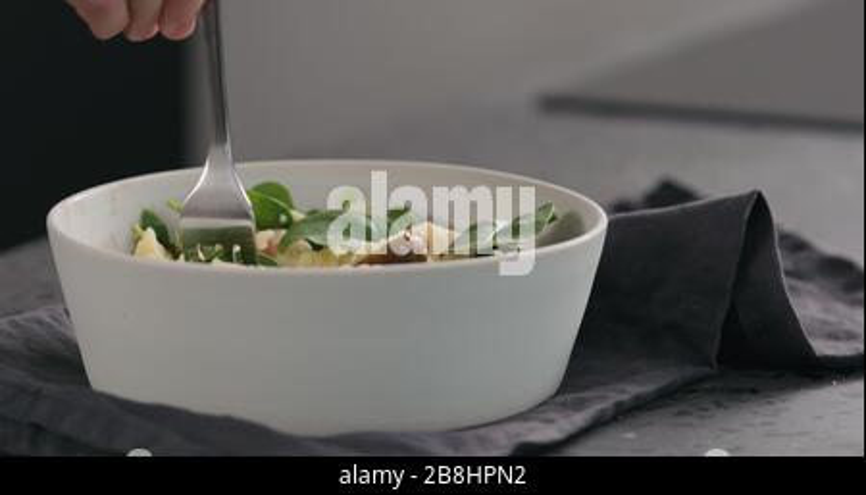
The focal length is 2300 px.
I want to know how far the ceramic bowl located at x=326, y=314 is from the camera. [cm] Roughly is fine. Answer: 69 cm
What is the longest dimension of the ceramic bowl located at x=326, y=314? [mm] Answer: 157 mm
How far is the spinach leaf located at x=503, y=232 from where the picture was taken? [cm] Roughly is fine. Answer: 77 cm
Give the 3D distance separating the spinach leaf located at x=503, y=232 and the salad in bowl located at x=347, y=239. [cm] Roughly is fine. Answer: 5 cm
